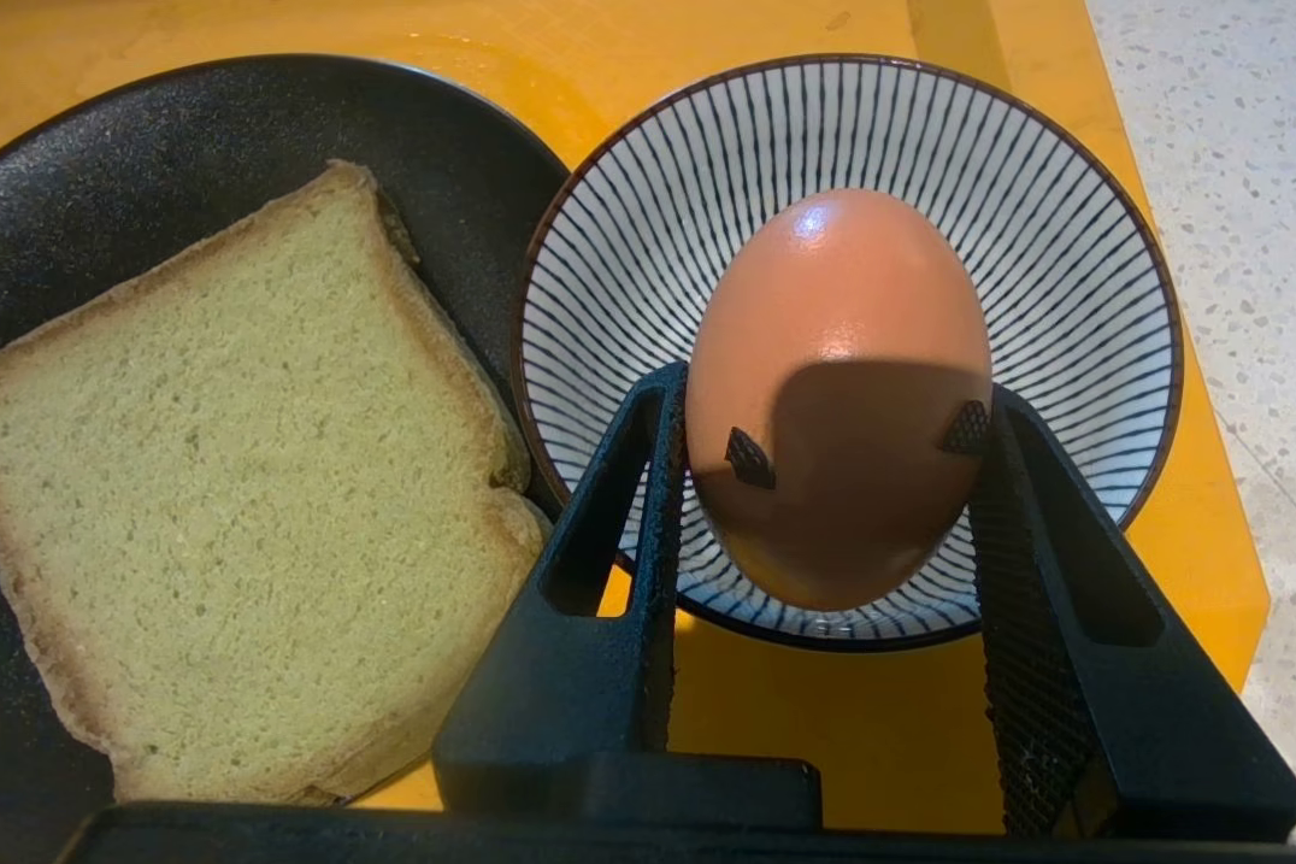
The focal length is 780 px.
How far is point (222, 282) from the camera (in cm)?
18.6
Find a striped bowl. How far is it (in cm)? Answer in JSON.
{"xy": [1064, 241], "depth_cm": 15.4}
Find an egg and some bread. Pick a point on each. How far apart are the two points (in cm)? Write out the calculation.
Egg: at (836, 386), depth ~ 9.5 cm
Bread: at (246, 481), depth ~ 16.8 cm
Offset across the image ~ 12.1 cm
Depth offset = 16.8 - 9.5 = 7.3 cm
Total distance = sqrt(offset across the image**2 + depth offset**2) = sqrt(12.1**2 + 7.3**2) = 14.1 cm
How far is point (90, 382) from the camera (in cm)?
17.8
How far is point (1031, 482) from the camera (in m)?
0.103
